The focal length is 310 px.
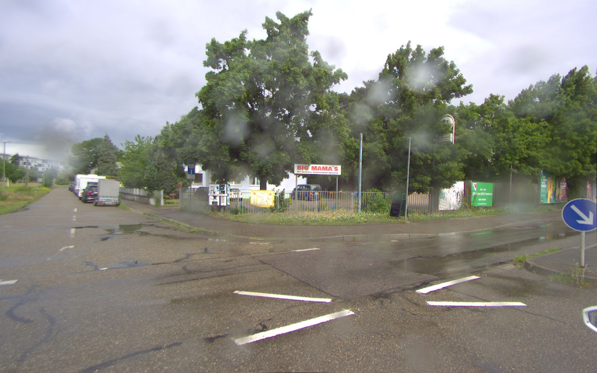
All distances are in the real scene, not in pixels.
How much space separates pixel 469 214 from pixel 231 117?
13152 millimetres

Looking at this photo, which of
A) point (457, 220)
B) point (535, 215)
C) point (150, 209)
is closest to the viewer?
point (535, 215)

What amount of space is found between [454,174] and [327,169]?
21.7 feet

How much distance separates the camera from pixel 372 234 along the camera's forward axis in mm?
9865

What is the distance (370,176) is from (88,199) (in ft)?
81.7

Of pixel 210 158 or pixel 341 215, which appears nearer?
pixel 341 215

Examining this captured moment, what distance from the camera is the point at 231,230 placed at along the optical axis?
10.8 meters

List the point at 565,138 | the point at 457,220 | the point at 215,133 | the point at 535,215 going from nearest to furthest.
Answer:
1. the point at 535,215
2. the point at 457,220
3. the point at 215,133
4. the point at 565,138

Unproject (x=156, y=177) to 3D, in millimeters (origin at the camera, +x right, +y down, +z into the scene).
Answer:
(-11512, -829, 24429)

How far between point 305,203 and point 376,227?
18.3 ft

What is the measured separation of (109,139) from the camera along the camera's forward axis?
6227 centimetres

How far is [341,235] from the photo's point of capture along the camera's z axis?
382 inches

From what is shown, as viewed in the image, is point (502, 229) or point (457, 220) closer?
point (502, 229)

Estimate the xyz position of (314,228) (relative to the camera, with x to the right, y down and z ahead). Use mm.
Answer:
(486, 1341, 10824)

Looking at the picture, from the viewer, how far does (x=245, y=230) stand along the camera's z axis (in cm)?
1072

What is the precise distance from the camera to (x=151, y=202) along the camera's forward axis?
2459 centimetres

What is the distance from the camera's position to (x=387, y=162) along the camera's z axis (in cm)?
1676

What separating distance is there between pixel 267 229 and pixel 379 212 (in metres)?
5.95

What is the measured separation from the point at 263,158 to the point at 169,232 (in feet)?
20.3

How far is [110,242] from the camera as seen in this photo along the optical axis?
27.8 feet

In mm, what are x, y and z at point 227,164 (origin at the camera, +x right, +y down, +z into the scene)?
(-3565, -1148, 14903)

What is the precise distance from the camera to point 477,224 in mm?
13431

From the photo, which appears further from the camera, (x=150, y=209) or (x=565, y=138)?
(x=565, y=138)
